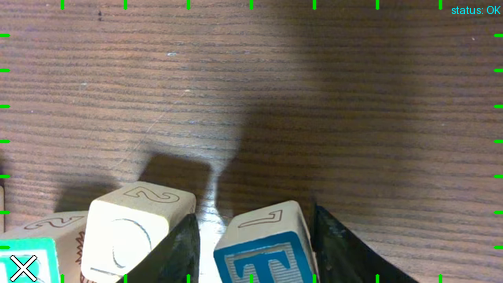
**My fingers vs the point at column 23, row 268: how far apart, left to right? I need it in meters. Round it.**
left: 0.08 metres

